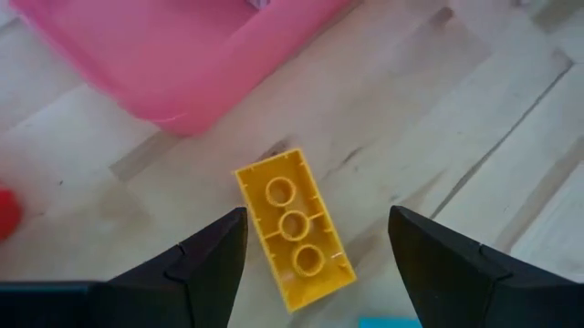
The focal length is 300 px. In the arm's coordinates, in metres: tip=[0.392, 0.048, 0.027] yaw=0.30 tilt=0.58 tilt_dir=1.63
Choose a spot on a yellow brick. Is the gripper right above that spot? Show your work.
Yellow brick: pixel (295, 227)
Where the gripper would land: (309, 220)
Offset right in the picture: about -0.006 m
Offset up in the picture: about -0.002 m
Picture right, in the arm's axes = (cos(yaw), sin(yaw)) = (cos(0.30), sin(0.30)) = (0.955, 0.296)
Picture up, in the arm's axes = (-sin(yaw), cos(yaw)) = (-0.296, 0.955)
Move = offset right * picture right + offset up * picture up = -0.006 * (0.955, 0.296) + (-0.002) * (-0.296, 0.955) = (-0.005, -0.004) m
Goal = tip + move = (0.392, 0.048) + (-0.005, -0.004) = (0.387, 0.044) m
Length of the move = sqrt((-0.005)^2 + (-0.004)^2) = 0.006 m
Lined up (within 0.02 m)? 0.006 < 0.02, so yes
